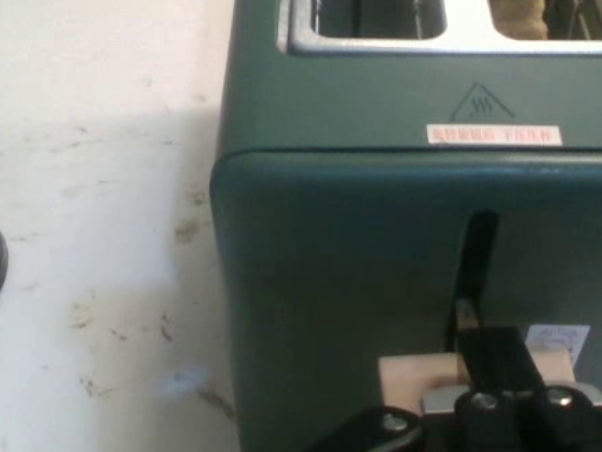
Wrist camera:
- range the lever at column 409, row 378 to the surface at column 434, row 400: 2.7 cm
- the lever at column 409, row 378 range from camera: 17.9 cm
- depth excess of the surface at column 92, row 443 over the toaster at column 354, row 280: 10.3 cm
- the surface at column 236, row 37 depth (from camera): 21.9 cm
